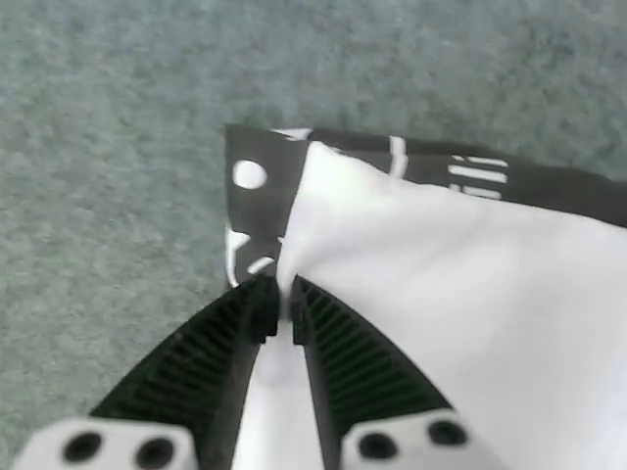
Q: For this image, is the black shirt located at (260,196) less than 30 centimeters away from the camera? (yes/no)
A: Yes.
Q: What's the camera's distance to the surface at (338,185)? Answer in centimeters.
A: The camera is 15.2 centimeters from the surface at (338,185).
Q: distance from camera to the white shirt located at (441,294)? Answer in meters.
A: The white shirt located at (441,294) sits about 0.161 meters away.
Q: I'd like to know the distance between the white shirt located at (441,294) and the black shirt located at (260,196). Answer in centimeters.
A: Just about 7.4 centimeters.
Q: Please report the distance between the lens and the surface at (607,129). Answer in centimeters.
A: 18.2 centimeters.
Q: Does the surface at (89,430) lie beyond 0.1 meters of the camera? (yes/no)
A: No.
